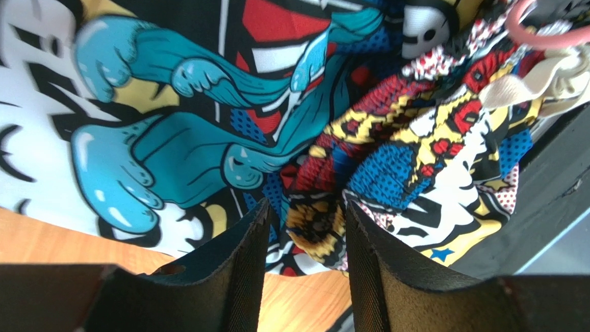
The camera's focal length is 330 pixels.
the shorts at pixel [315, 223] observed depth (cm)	15.8
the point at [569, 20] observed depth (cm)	13.5
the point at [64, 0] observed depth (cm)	10.9
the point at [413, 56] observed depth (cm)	13.6
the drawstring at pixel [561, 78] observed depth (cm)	15.0
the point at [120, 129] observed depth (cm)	13.2
